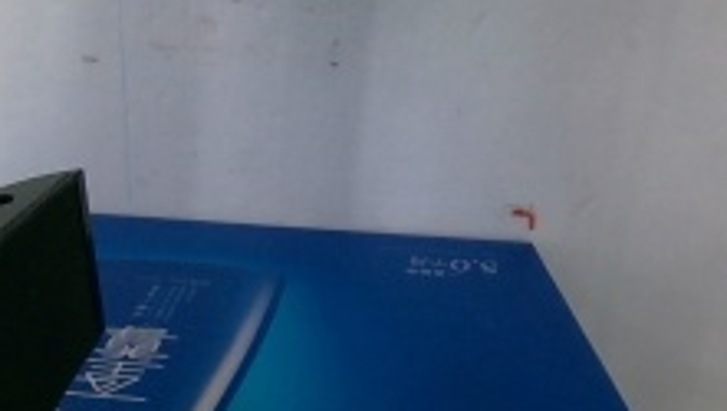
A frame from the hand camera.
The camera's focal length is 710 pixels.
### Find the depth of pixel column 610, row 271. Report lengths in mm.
277 millimeters

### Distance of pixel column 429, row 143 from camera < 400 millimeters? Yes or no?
yes

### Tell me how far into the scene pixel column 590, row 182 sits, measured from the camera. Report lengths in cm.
26.6 centimeters

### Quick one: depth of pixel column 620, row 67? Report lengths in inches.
10.0 inches

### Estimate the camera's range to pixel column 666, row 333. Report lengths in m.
0.285 meters

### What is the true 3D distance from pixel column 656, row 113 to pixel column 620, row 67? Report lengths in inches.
0.9 inches

